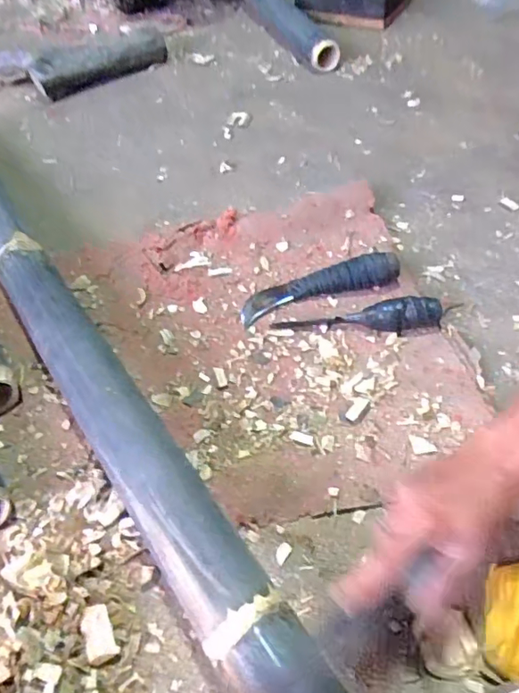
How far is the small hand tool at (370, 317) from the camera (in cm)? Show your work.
Edges: (273, 329), (432, 297)
Actual size across the view ≈ 19.5 cm
Size in the image = √((432 − 273)² + (329 − 297)²) = 162 px
Focal length ≈ 540 px
Depth = focal length × actual size / size in the image = 540 × 19.5 / 162 = 65.0 cm
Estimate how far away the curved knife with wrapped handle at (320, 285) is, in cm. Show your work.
Edges: (241, 311), (400, 263)
Actual size across the view ≈ 21.3 cm
Size in the image = √((400 − 241)² + (311 − 263)²) = 166 px
Depth = focal length × actual size / size in the image = 540 × 21.3 / 166 = 69.3 cm
